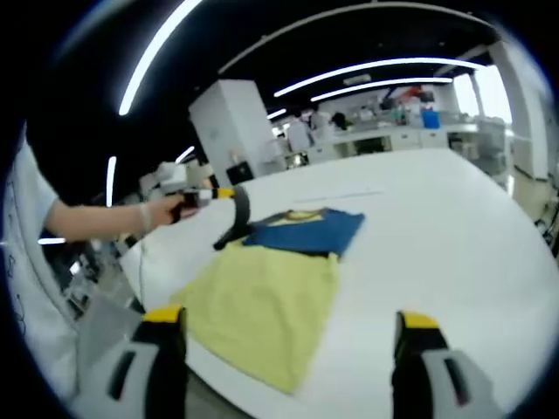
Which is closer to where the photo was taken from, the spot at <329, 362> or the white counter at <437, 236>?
spot at <329, 362>
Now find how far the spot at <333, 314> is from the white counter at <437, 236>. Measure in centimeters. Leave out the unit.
23.9
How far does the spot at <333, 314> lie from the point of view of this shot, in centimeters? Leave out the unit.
22.0
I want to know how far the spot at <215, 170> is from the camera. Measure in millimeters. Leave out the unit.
3231
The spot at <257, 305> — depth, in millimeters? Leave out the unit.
279
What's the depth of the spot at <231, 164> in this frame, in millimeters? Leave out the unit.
2979
